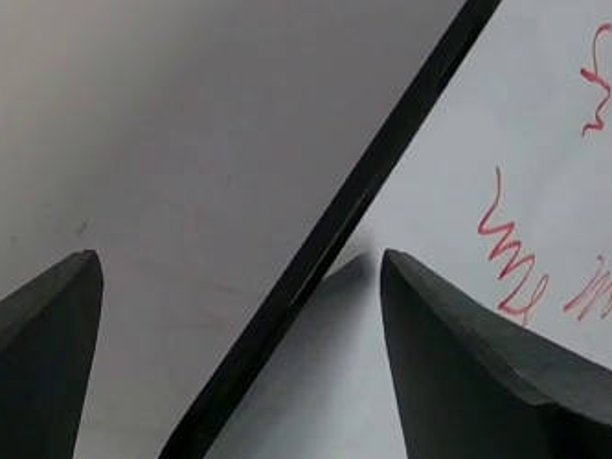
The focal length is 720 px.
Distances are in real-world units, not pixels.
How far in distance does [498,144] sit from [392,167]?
0.056 meters

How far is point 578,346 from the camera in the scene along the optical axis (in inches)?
12.17

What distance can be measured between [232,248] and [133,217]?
50 millimetres

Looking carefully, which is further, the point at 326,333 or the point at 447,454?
the point at 326,333

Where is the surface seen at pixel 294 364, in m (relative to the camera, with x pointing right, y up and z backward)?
(-0.002, -0.026, -0.143)

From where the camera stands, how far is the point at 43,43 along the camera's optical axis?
30.8 centimetres

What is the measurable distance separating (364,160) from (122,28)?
214mm

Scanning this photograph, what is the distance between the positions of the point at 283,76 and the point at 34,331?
277 millimetres

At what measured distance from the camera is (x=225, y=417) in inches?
5.17

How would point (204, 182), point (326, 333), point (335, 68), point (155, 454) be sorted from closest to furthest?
point (326, 333) → point (155, 454) → point (204, 182) → point (335, 68)

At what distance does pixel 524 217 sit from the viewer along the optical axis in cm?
22.4

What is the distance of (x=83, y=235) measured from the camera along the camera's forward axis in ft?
1.012

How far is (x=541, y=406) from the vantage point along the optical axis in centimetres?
7.8

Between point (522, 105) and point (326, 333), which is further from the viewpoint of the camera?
point (522, 105)

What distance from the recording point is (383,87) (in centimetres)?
39.2

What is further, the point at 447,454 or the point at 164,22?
the point at 164,22

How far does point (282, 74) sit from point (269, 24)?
0.026 meters

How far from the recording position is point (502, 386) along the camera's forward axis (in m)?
0.086

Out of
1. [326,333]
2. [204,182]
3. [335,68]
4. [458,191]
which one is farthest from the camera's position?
[335,68]

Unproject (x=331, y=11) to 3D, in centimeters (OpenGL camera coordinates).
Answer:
(1.3, 11.6, -38.1)

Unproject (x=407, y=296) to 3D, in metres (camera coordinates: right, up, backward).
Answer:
(0.018, -0.012, -0.135)

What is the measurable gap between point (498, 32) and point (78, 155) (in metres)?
0.199

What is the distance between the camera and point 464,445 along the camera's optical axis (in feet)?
0.333
